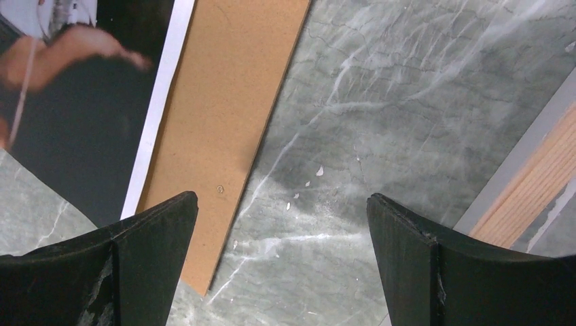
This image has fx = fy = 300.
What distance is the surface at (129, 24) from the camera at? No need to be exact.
That's 19 centimeters.
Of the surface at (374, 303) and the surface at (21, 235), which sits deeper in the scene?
The surface at (21, 235) is the more distant one.
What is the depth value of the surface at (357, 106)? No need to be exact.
About 15 centimeters.
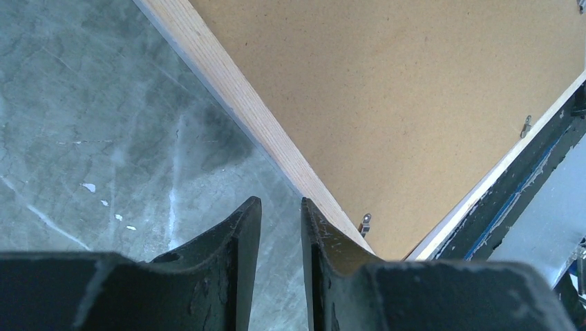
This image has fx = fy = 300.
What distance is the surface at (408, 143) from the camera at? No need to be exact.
That's 23 centimeters.
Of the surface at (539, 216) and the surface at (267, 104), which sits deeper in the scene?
The surface at (539, 216) is the more distant one.
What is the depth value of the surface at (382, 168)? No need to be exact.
About 22 centimeters.
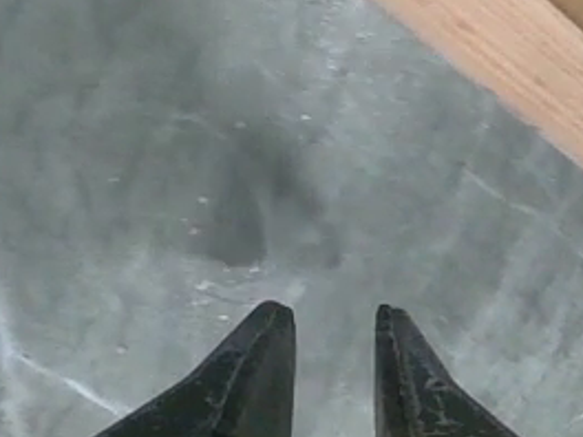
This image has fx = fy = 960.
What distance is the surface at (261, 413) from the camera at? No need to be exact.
That's 11 centimeters.
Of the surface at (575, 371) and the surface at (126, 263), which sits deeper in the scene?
The surface at (575, 371) is the more distant one.
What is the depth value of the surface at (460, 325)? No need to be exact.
About 18 centimeters.
